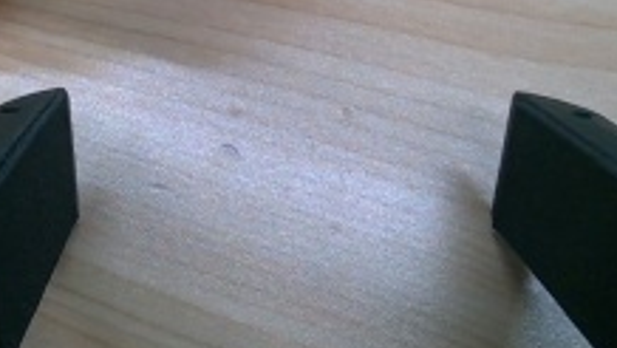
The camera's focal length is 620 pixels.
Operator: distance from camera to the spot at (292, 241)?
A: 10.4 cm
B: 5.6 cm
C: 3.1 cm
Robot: A
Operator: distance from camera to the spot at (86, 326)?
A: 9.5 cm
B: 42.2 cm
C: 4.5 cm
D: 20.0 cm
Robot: A
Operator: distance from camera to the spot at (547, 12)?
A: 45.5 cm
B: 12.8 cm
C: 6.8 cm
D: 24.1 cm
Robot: B
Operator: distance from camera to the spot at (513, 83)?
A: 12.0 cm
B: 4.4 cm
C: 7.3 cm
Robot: A
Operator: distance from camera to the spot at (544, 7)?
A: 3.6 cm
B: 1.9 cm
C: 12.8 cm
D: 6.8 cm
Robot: C
